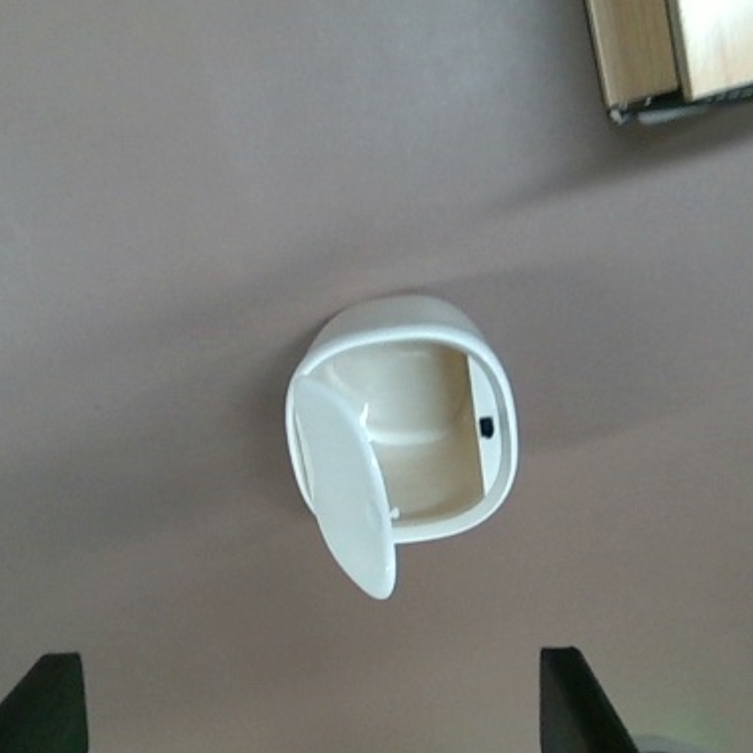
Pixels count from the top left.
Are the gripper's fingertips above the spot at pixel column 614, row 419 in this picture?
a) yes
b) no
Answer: b
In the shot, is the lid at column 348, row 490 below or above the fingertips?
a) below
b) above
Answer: b
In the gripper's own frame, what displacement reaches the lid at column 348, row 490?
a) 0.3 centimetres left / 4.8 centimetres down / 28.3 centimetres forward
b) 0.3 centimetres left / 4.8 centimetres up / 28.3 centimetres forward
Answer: a
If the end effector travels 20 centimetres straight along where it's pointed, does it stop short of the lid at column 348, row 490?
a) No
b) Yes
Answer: b
